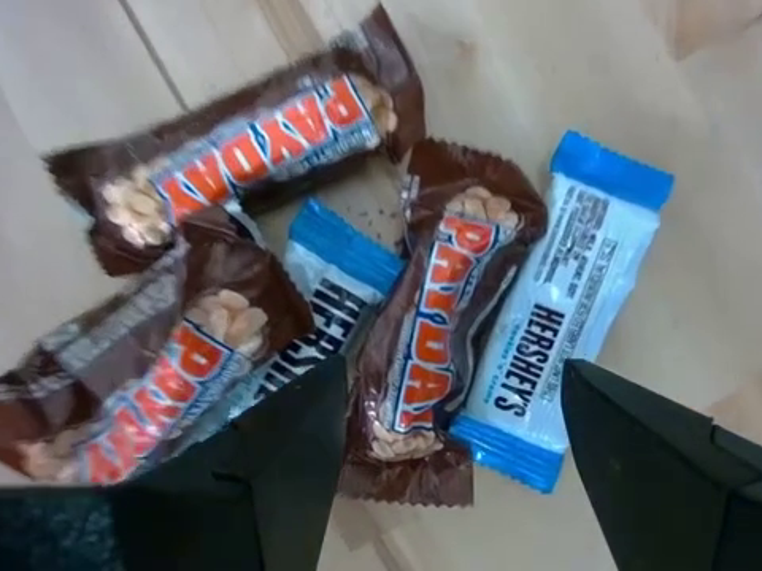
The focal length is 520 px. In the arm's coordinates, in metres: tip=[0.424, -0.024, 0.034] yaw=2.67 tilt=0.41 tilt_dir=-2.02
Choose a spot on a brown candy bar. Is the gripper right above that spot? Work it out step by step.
Brown candy bar: pixel (80, 417)
Where the gripper would land: (453, 371)
Error right in the picture: about -0.093 m
Error up in the picture: about -0.011 m
Picture right, in the arm's axes = (cos(yaw), sin(yaw)) = (cos(2.67), sin(2.67)) = (-0.891, 0.454)
Picture up, in the arm's axes = (-sin(yaw), cos(yaw)) = (-0.454, -0.891)
Move = error right * picture right + error up * picture up = -0.093 * (-0.891, 0.454) + (-0.011) * (-0.454, -0.891) = (0.088, -0.032) m
Target = tip + move = (0.424, -0.024) + (0.088, -0.032) = (0.512, -0.056) m
Distance to move = sqrt(0.088^2 + (-0.032)^2) = 0.094 m
Lined up (within 0.02 m)? 0.094 >= 0.02, so no
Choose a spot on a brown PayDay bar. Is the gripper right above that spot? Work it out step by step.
Brown PayDay bar: pixel (475, 205)
Where the gripper would land: (453, 371)
Error right in the picture: about 0.006 m
Error up in the picture: about 0.043 m
Picture right, in the arm's axes = (cos(yaw), sin(yaw)) = (cos(2.67), sin(2.67)) = (-0.891, 0.454)
Picture up, in the arm's axes = (-sin(yaw), cos(yaw)) = (-0.454, -0.891)
Move = error right * picture right + error up * picture up = 0.006 * (-0.891, 0.454) + 0.043 * (-0.454, -0.891) = (-0.025, -0.036) m
Target = tip + move = (0.424, -0.024) + (-0.025, -0.036) = (0.399, -0.060) m
Distance to move = sqrt((-0.025)^2 + (-0.036)^2) = 0.044 m
Lined up (within 0.02 m)? 0.044 >= 0.02, so no
